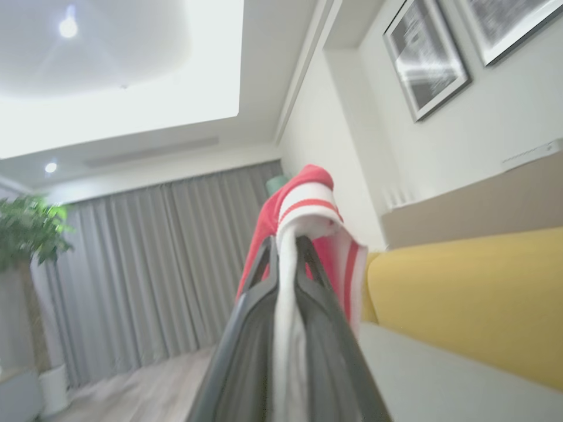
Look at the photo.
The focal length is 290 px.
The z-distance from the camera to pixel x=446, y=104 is 148.4 centimetres.
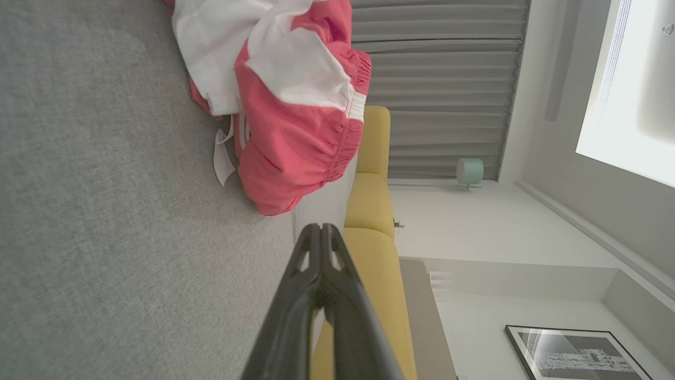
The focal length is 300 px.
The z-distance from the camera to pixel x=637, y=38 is 228.5 centimetres.
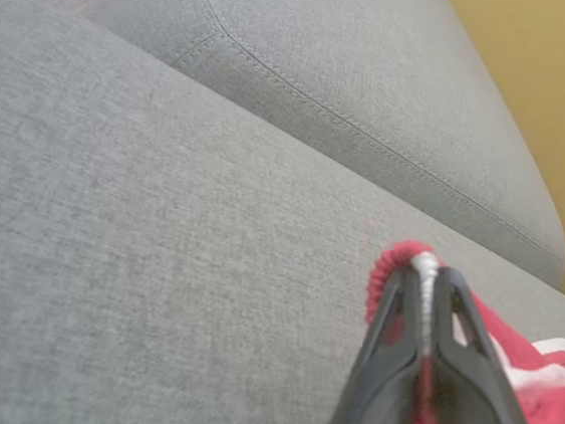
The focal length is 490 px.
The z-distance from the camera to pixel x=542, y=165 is 74.4 centimetres.
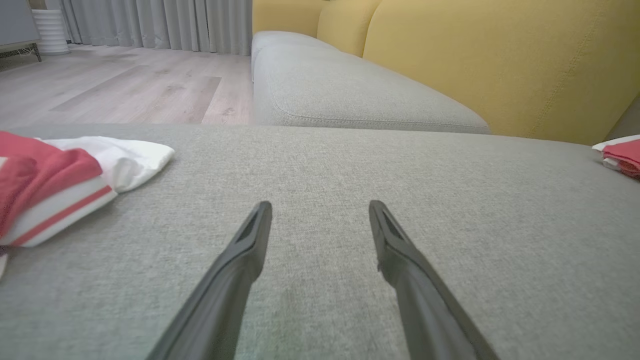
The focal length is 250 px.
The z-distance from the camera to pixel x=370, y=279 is 11.9 centimetres.
